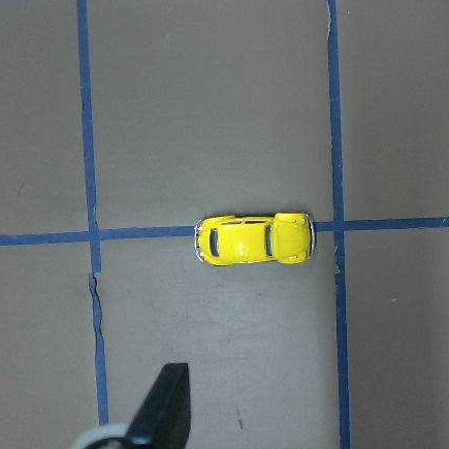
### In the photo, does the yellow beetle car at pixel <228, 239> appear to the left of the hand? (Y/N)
Y.

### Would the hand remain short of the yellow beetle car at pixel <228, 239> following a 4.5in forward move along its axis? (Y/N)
Y.

